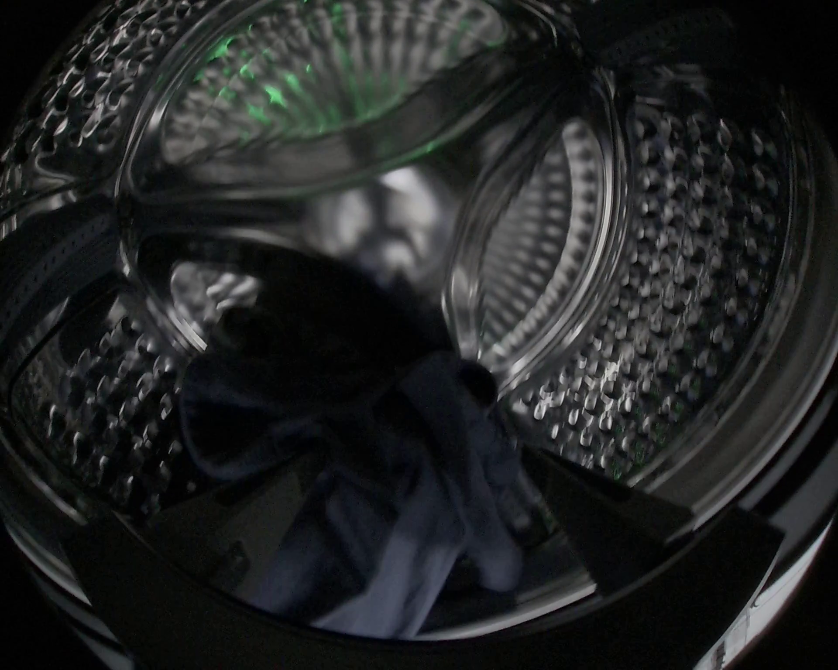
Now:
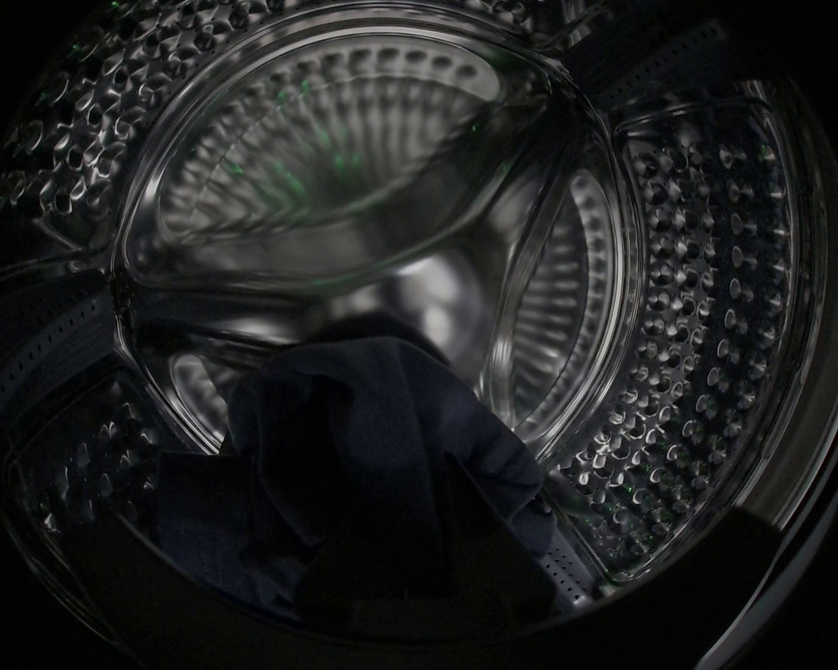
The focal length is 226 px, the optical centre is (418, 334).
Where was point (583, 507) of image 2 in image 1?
[536, 438]
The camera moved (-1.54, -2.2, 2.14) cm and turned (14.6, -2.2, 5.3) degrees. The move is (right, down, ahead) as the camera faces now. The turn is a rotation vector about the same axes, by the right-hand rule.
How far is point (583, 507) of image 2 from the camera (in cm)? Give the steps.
Match in image 1: (536, 438)
Lens distortion: too large to triangulate
Depth ~ 17.5 cm
